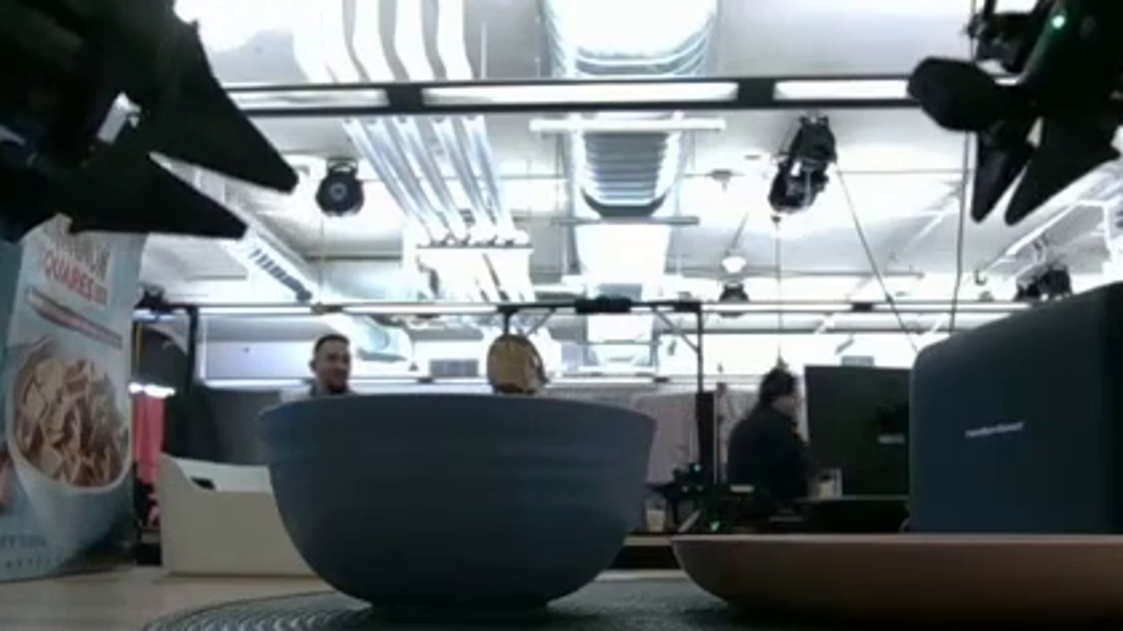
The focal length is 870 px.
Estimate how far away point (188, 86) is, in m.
0.370
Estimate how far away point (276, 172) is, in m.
0.399
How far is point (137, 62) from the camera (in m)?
0.312
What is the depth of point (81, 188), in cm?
40.5
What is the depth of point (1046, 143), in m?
0.600
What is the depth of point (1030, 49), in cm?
56.2
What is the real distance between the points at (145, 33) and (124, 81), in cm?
2.4
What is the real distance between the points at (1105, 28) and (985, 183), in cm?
11.5
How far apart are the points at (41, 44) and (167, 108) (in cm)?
5.2
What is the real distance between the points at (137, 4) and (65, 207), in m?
0.146
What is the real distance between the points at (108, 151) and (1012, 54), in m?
0.540
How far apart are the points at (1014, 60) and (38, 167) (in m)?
0.571
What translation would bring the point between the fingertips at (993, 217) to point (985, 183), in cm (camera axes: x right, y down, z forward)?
-1.9, -1.7, -2.9
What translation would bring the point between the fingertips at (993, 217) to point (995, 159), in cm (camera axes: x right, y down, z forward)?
-1.8, -2.9, -4.1
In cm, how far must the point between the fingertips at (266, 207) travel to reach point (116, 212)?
6.7
